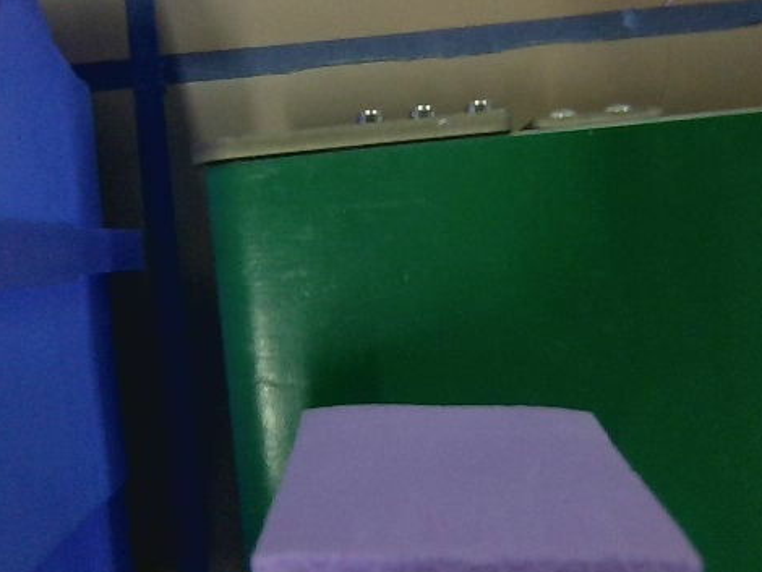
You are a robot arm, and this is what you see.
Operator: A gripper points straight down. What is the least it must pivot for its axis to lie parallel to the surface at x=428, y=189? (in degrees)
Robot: 89°
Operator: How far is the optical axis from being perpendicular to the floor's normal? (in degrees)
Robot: 86°
